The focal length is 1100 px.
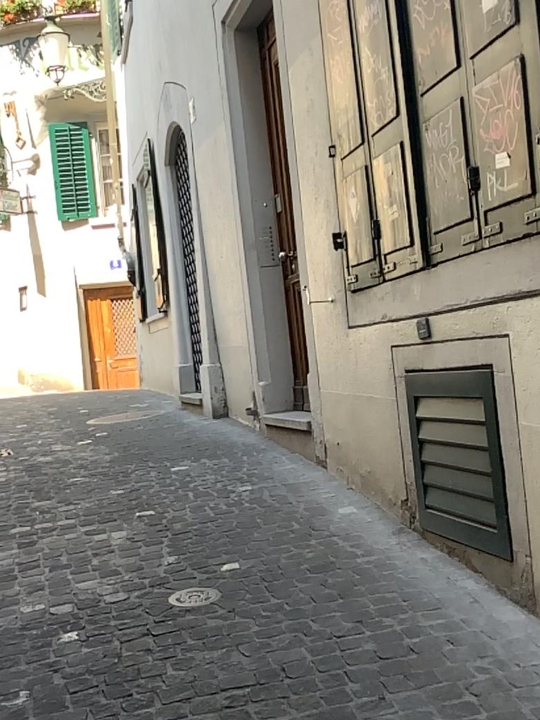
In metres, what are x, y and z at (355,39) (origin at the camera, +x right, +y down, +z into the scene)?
(0.34, -1.29, 4.44)

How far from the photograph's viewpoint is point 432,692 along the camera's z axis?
9.84ft

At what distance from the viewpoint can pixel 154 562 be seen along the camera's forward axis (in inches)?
175

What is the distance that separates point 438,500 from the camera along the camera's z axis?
13.8 feet

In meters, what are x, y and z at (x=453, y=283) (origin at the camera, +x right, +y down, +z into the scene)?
(0.63, -0.26, 3.83)

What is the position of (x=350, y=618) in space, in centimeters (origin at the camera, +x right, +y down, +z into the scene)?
(26, 84, 359)

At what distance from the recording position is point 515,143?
10.5 ft

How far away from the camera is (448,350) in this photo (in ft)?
12.9

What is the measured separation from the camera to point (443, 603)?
3648 millimetres

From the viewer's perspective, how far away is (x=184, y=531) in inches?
191

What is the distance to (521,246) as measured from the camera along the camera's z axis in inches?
128

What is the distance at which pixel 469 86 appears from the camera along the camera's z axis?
348 cm
